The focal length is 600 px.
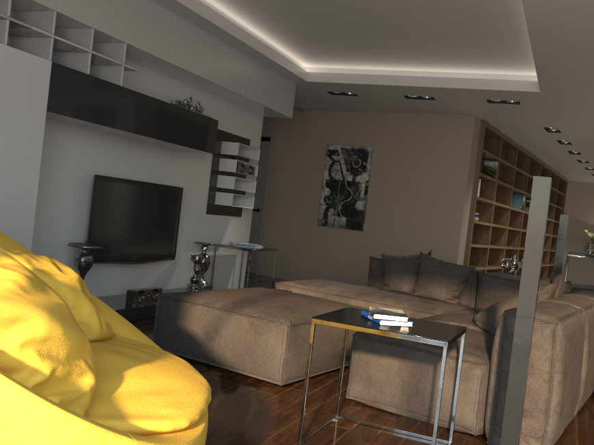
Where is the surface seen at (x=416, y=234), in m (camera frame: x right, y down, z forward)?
(1.57, 0.16, 7.83)

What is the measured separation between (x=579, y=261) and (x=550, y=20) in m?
10.7

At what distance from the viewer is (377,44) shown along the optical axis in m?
5.74

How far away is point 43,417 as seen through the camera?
1.34 m

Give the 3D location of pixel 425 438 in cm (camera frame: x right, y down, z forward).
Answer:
(61, 103, 281)

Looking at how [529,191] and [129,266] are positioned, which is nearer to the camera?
[129,266]

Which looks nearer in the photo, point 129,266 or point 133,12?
point 133,12

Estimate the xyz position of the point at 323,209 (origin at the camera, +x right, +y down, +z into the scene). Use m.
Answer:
(0.39, -0.18, 8.63)

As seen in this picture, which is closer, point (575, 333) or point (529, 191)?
point (575, 333)

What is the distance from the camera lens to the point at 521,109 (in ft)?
22.1

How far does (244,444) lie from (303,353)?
970 millimetres

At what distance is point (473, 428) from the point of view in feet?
9.31

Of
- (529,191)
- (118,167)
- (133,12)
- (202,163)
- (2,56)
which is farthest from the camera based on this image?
(529,191)

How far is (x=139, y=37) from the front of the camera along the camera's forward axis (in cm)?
478

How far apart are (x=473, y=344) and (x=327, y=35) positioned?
3601 millimetres

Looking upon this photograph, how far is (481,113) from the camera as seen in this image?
7263mm

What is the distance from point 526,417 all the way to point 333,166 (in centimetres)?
618

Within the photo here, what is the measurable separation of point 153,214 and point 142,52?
1.41 m

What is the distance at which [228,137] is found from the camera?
6.70m

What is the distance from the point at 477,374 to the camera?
9.32ft

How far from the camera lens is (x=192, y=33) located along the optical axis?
5.35 meters

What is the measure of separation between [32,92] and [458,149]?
513 cm

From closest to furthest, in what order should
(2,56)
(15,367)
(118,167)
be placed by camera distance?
(15,367)
(2,56)
(118,167)
